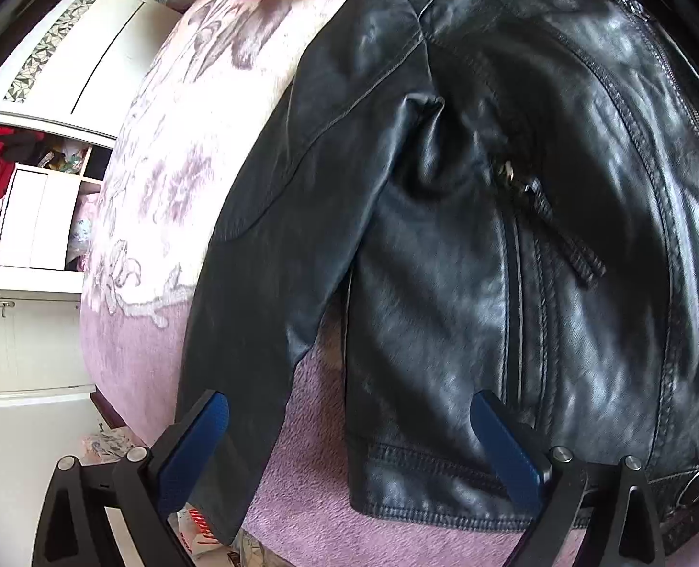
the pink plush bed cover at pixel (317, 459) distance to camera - 17.8 cm
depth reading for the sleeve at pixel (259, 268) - 19.5 cm
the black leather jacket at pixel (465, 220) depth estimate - 14.0 cm
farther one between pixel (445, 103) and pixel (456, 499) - pixel (445, 103)
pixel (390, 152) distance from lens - 15.7 cm
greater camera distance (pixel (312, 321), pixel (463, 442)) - pixel (312, 321)
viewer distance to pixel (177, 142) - 33.3 cm
